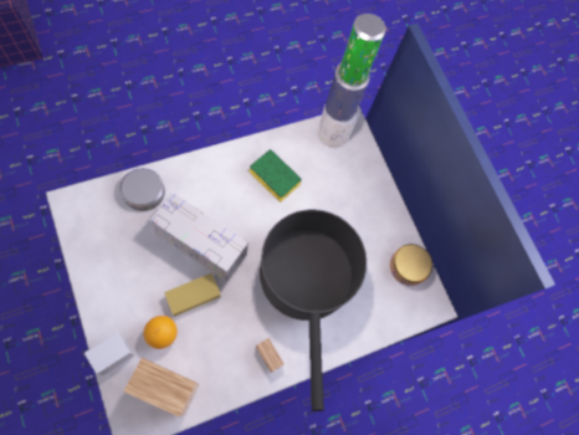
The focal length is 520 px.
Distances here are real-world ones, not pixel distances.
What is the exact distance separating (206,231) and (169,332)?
0.643 ft

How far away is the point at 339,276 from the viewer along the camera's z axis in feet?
3.50

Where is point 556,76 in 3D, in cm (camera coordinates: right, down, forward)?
(120.5, -63.8, 230.2)

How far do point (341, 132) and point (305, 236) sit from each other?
235 mm

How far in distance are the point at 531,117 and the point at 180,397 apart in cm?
196.3

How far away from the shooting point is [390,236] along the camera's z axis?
111.3cm

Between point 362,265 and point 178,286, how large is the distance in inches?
14.00

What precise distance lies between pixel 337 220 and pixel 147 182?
15.45 inches

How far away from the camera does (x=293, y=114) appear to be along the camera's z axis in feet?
6.86

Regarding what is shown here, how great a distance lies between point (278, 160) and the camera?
111.1cm

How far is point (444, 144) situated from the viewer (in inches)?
39.77

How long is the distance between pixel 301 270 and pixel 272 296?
0.12 m

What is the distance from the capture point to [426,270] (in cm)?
105.8

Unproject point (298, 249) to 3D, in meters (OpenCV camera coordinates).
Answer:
(0.020, 0.066, 1.078)

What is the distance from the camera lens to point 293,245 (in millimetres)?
1079

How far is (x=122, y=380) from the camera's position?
961mm

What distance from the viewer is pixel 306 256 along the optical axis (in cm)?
107.4

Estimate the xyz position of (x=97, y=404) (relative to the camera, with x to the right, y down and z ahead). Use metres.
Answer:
(-0.609, 0.594, 1.656)
